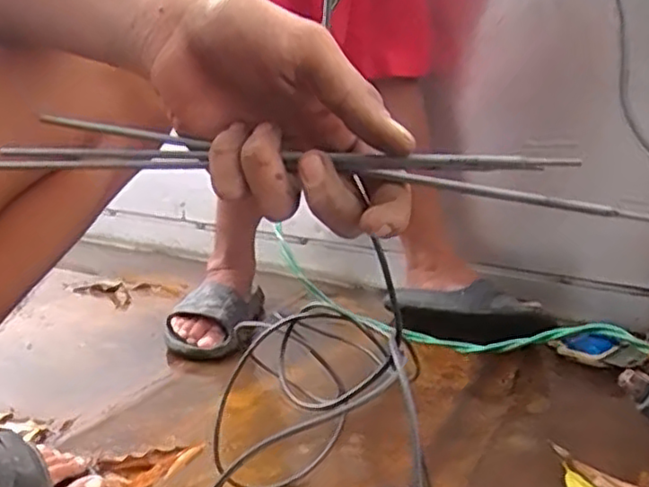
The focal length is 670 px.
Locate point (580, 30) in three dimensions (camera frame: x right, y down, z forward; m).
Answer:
(0.373, -0.309, 0.981)

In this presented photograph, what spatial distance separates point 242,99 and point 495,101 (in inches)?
42.60

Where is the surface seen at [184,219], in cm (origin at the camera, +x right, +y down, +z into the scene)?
(-28.9, -4.9, 139.1)

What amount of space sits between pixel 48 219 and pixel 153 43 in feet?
0.628

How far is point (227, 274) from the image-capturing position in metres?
1.049

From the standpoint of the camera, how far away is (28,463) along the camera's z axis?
605 mm

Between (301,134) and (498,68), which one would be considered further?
(498,68)

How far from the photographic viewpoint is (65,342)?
1.005m

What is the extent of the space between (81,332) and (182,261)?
0.411m

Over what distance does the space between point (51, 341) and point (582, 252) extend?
81.7 centimetres

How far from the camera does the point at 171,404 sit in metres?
0.833

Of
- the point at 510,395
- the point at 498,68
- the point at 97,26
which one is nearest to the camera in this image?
the point at 97,26

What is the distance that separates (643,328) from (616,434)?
276 mm

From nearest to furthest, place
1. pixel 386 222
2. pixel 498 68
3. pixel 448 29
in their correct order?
pixel 386 222, pixel 448 29, pixel 498 68

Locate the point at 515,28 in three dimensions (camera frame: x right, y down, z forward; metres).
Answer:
(0.324, -0.364, 1.140)

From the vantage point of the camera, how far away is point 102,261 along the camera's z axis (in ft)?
4.871

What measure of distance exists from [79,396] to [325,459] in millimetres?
382

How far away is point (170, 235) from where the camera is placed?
1422mm

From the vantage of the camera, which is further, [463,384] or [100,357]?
[100,357]

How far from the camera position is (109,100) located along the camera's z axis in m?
0.438

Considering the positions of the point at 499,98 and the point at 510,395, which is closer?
the point at 510,395

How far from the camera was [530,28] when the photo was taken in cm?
110.4

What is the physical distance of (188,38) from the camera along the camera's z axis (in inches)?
11.80
